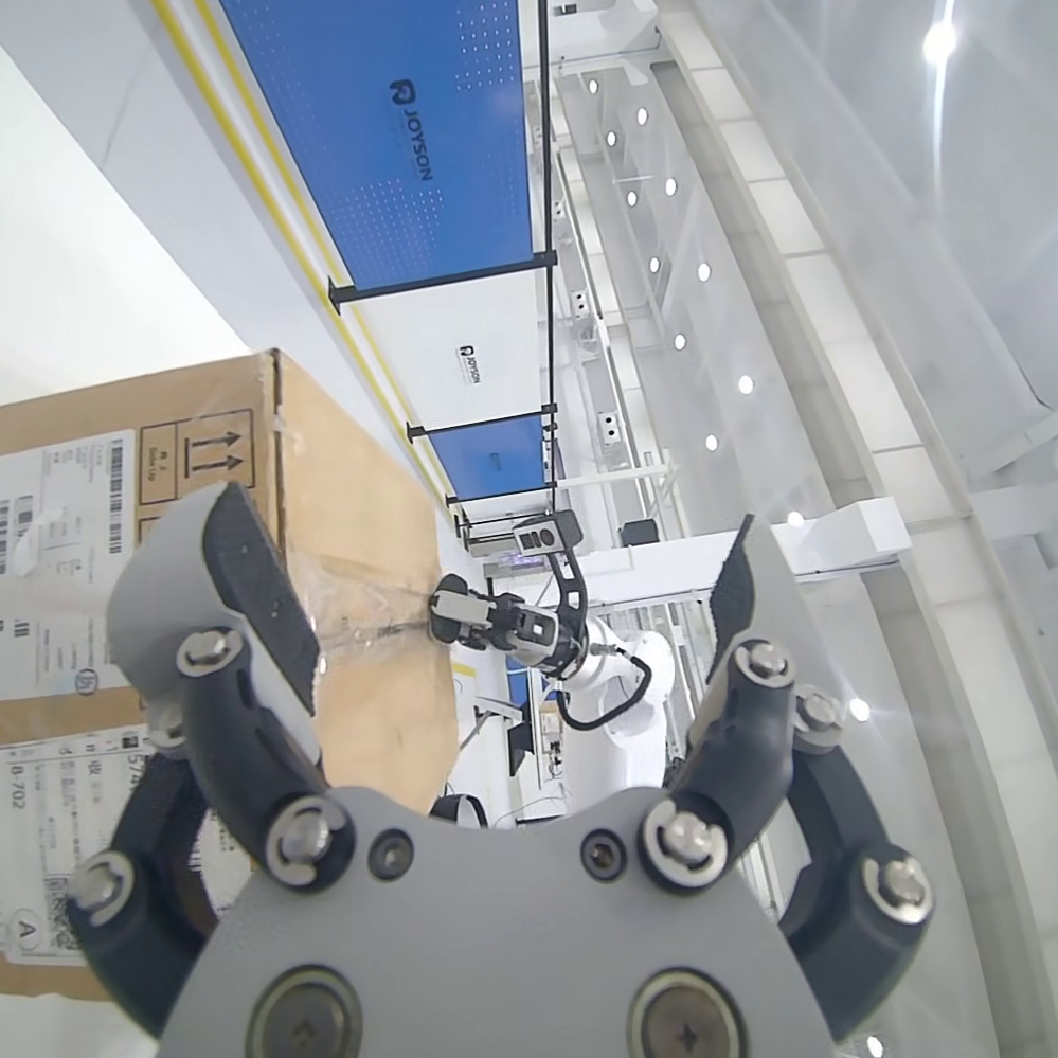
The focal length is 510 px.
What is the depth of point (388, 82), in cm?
174.8
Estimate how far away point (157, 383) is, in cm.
20.5
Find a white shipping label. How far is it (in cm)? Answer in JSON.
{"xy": [34, 551], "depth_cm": 19.5}
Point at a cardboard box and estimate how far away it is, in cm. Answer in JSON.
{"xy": [48, 488], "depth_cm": 20.0}
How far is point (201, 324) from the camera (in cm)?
42.4
